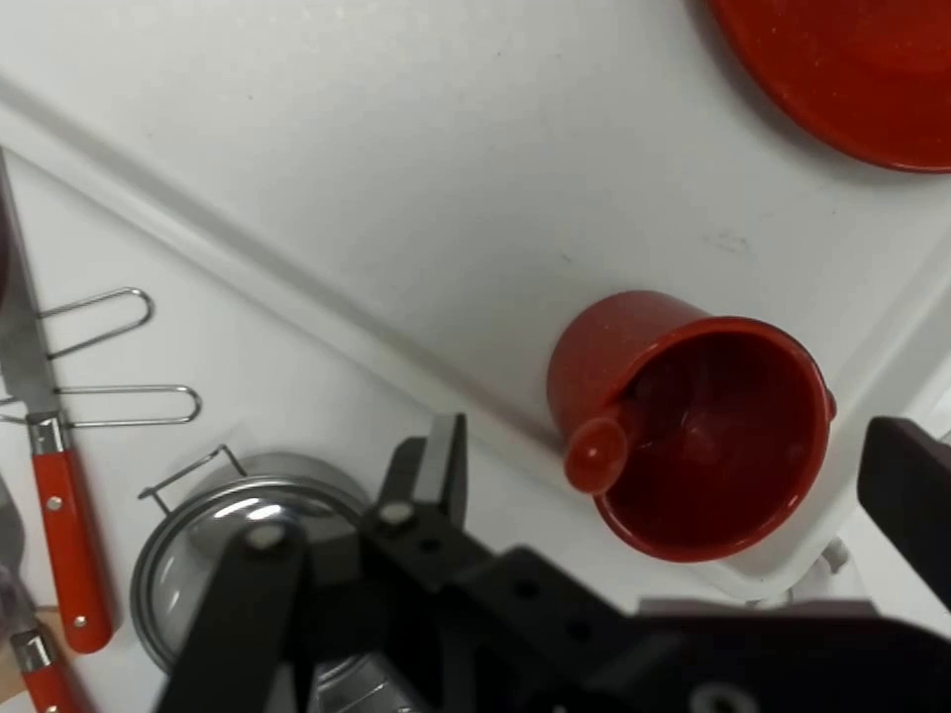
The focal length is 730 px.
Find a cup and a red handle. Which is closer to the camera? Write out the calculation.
Cup: pixel (692, 404), depth ≈ 32.1 cm
Red handle: pixel (62, 496), depth ≈ 27.2 cm
Comparison: 27.2 < 32.1
Answer: red handle
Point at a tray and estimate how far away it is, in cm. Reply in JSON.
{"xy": [428, 169], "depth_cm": 28.0}
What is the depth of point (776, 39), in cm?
27.7
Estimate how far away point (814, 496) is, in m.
0.34
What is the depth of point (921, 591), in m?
0.38
